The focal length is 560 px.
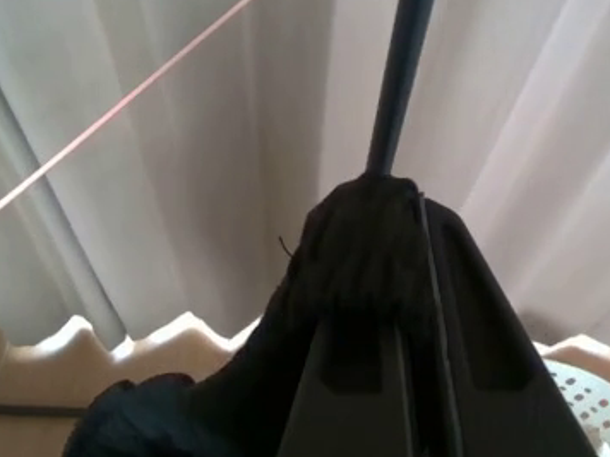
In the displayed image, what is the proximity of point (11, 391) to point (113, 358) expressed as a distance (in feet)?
0.692

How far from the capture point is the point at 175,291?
3.923ft

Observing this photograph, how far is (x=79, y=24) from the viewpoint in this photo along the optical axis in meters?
0.657

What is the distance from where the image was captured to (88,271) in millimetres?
1040

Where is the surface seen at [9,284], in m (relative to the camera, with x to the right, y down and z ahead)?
(-0.564, 0.110, 1.127)

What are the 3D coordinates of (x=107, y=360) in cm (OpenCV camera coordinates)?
(-44.1, 29.9, 129.8)

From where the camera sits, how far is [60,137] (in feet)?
2.558

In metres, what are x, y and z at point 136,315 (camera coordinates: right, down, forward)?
(-0.350, 0.185, 1.208)

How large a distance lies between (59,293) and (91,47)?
0.685 meters

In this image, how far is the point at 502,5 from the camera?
0.583 metres

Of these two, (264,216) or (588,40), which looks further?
(264,216)

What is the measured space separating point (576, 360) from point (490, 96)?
93.1 centimetres

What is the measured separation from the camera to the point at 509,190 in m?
0.840

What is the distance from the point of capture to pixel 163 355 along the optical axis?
4.292 feet

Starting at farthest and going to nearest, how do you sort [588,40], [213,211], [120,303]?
1. [120,303]
2. [213,211]
3. [588,40]

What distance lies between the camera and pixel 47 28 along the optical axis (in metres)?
0.653

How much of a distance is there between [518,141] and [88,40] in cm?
55.5

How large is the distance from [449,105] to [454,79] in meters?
0.041

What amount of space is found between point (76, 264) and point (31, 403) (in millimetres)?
421

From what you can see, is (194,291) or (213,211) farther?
(194,291)

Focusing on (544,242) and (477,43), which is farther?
(544,242)

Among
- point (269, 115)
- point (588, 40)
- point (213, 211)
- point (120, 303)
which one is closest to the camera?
point (588, 40)

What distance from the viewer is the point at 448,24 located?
62.0 centimetres
